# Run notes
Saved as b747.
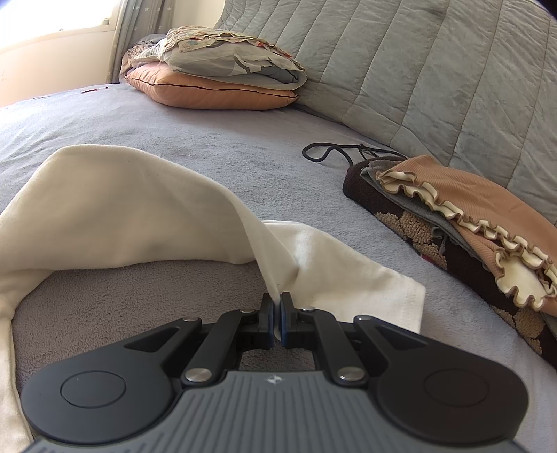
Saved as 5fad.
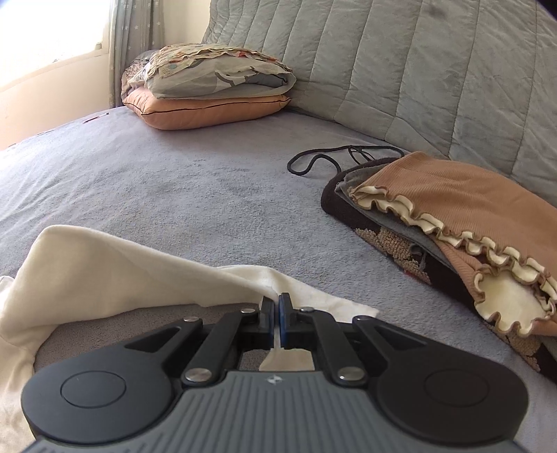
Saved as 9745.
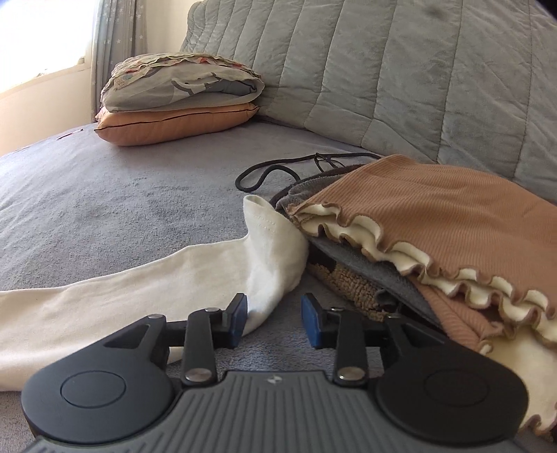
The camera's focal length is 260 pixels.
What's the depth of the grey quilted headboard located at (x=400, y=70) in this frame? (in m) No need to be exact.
0.35 m
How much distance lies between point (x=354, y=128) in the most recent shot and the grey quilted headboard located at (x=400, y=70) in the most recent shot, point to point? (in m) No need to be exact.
0.15 m
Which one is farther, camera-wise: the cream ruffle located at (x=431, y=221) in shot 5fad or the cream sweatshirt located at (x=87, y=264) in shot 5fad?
The cream ruffle
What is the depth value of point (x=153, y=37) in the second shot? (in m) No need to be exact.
1.58 m
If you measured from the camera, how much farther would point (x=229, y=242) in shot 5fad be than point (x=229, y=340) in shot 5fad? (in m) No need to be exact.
0.19 m
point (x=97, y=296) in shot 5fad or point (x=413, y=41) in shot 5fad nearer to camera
Point (x=97, y=296) in shot 5fad
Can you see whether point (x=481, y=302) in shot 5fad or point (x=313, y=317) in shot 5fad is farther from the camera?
Point (x=481, y=302) in shot 5fad
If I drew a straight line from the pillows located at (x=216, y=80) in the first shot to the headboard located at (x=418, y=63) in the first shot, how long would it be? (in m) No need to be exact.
0.48 m
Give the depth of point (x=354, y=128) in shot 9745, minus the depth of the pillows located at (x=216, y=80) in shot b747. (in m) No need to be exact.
-0.07 m
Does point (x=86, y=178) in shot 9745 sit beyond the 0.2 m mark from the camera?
Yes
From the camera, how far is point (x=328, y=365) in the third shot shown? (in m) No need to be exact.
0.13 m
